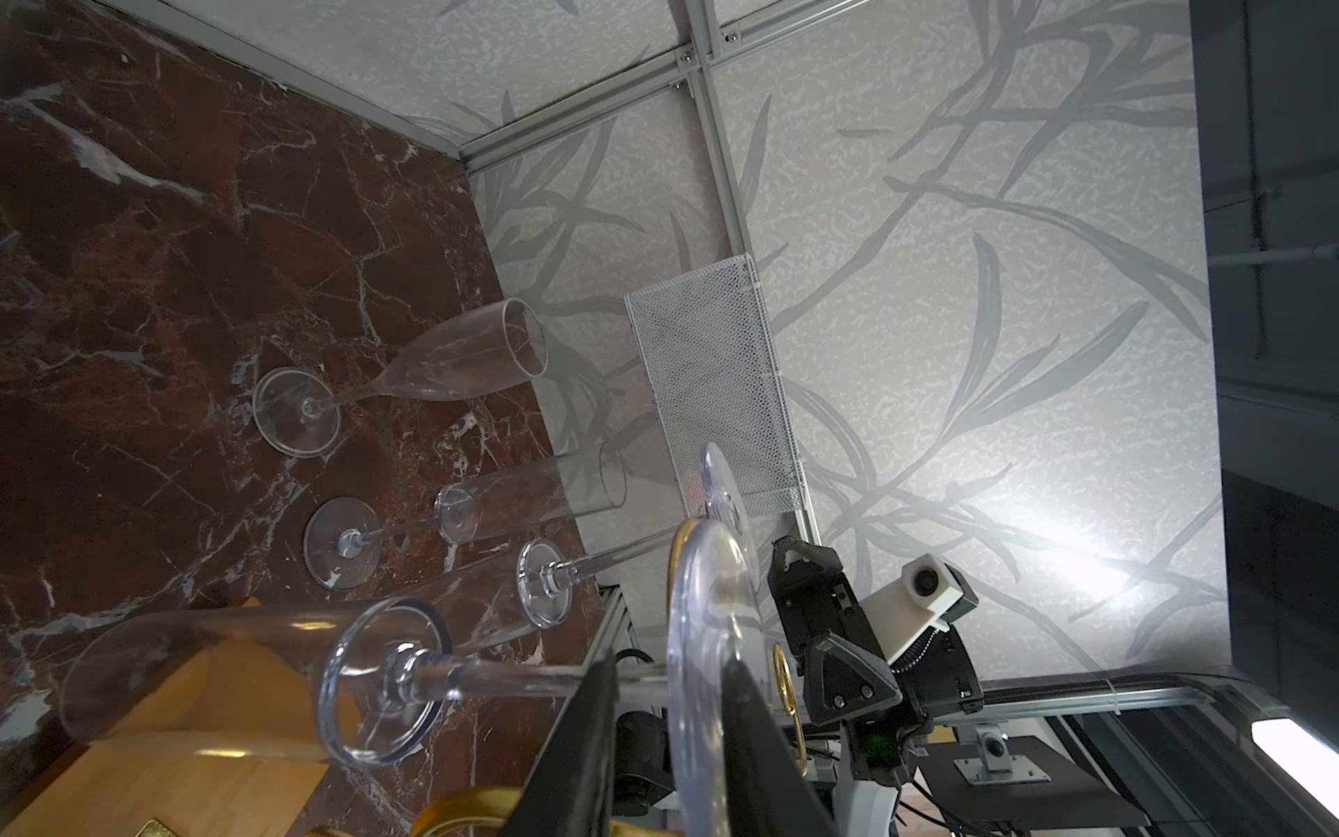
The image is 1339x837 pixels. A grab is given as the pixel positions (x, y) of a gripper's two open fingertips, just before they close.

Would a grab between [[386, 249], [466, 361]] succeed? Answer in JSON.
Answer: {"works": false, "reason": "finger_hits_object"}

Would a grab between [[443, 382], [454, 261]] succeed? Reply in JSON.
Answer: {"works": false, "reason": "slips"}

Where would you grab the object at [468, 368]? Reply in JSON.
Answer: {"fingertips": [[469, 294], [508, 402]]}

